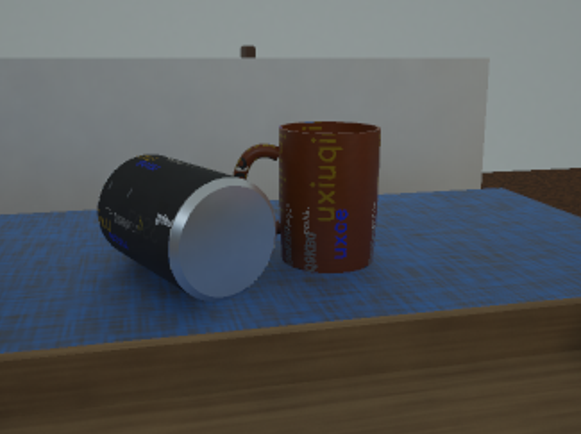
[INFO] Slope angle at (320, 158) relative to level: 90 degrees
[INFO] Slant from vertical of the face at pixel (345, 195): 1 degree
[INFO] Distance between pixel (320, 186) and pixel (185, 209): 0.099 metres
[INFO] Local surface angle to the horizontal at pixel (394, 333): 90 degrees
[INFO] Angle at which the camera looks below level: 15 degrees
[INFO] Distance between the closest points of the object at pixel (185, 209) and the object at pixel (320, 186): 0.006 metres
